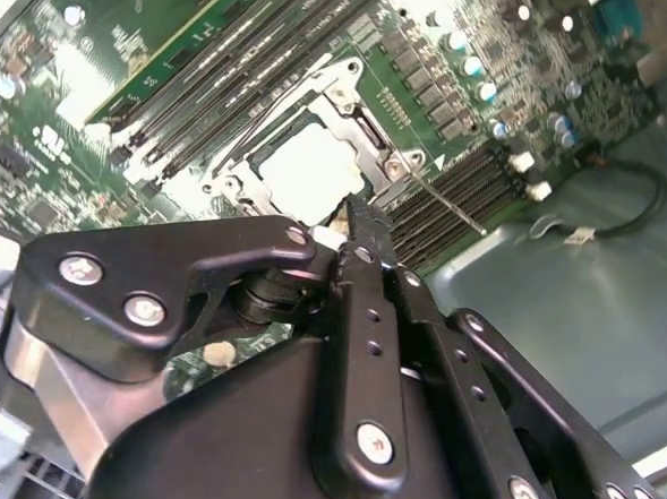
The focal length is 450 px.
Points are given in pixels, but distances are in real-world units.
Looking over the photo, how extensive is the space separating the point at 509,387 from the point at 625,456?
0.213ft

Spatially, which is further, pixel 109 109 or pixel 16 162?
pixel 16 162

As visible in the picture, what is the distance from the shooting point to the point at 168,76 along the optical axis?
0.644 feet

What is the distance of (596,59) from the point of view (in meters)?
0.220

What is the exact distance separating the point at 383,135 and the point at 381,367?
0.537 feet

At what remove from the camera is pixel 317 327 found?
9.9 cm

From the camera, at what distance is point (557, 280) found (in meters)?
0.207

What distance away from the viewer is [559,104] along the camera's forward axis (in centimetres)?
22.8

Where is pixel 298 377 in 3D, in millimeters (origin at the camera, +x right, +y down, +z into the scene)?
(-6, 22, 77)

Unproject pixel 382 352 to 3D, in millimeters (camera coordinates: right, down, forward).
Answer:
(9, 19, 83)

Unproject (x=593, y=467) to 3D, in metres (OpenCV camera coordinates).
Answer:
(0.049, 0.041, 0.084)

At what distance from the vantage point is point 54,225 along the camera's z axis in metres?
0.233

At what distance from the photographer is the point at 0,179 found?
0.219 m

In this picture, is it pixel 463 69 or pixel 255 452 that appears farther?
pixel 463 69

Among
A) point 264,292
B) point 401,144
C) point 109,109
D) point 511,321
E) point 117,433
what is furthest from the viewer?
point 401,144

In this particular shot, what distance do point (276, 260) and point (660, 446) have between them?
0.125 meters

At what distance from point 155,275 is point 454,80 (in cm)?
18.9

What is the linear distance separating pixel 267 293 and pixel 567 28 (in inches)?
7.40

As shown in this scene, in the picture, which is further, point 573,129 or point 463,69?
point 573,129

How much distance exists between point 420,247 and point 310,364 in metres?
0.183

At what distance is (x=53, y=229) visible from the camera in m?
0.234

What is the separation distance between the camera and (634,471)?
0.089 m

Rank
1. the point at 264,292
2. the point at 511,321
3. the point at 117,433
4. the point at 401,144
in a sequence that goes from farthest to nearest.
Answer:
1. the point at 401,144
2. the point at 511,321
3. the point at 264,292
4. the point at 117,433
